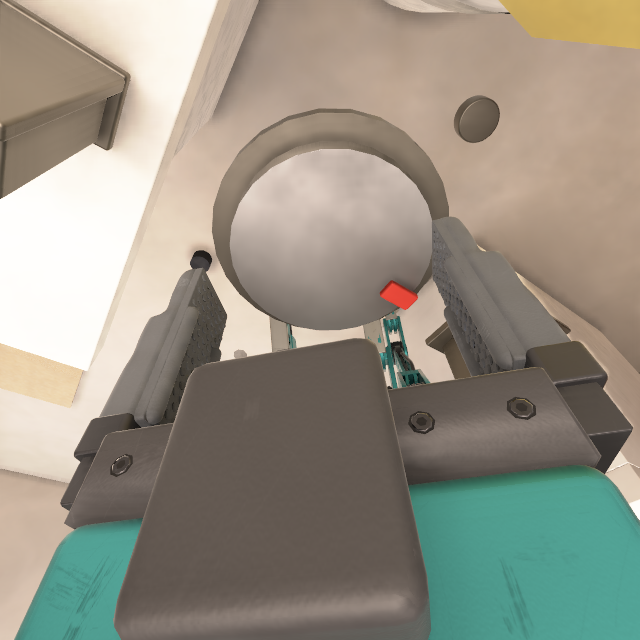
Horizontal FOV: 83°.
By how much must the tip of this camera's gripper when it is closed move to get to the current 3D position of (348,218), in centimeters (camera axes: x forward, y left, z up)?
(9.0, -1.9, 4.9)

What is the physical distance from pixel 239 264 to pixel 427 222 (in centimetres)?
13.8

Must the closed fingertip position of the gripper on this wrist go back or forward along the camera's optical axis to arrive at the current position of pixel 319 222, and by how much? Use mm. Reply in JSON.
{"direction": "forward", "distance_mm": 92}

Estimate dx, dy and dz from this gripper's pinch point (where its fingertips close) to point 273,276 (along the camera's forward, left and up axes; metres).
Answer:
(0.119, 0.036, 0.012)

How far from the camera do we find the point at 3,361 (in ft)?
5.397

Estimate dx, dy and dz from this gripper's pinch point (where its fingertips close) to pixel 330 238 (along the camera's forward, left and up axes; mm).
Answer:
(100, -7, 37)

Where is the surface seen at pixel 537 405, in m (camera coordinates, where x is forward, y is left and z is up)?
(0.065, -0.039, -0.015)

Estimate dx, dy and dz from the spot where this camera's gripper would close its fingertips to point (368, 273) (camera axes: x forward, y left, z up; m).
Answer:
(0.120, -0.037, 0.015)

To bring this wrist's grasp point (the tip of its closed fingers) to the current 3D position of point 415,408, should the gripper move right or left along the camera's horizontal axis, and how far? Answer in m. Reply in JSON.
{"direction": "right", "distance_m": 0.018}

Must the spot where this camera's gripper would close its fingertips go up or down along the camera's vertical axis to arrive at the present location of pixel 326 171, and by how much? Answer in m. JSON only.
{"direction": "up", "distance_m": 0.072}

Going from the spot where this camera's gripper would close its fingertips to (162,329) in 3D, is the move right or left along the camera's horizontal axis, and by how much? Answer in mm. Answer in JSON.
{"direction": "left", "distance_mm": 54}

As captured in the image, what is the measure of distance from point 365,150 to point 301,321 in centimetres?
14.1

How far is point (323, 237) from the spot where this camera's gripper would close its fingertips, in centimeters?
10.6

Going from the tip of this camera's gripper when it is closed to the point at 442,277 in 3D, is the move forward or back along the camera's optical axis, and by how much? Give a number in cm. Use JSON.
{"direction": "back", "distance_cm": 1.8}

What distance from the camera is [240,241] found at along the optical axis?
0.257 m

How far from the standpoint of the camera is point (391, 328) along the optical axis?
1.092 m

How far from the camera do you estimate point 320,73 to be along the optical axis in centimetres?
98.4

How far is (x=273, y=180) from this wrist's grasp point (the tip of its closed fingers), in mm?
104

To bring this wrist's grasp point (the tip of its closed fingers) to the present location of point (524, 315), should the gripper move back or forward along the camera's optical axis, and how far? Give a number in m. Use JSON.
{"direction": "back", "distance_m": 0.063}

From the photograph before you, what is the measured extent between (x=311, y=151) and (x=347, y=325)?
0.143 metres
